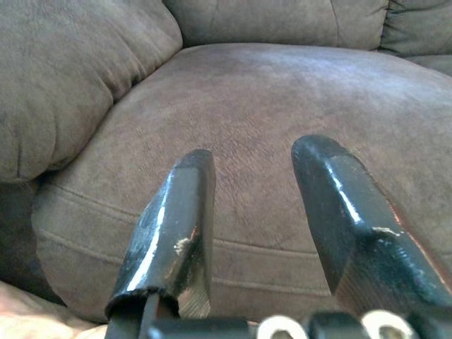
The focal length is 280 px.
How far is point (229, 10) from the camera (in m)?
0.578
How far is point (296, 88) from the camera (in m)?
0.321
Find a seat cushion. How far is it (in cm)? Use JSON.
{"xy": [239, 102], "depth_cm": 29.9}
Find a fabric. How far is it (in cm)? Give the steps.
Pixel: (350, 24)
Edge pixels: (179, 24), (382, 24)
Size in the image = 382 - 179 = 203 px
Physical size ≈ 44.2 cm
Distance = focal length × physical size / size in the image = 280 × 44.2 / 203 = 61.0 cm
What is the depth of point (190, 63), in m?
0.414
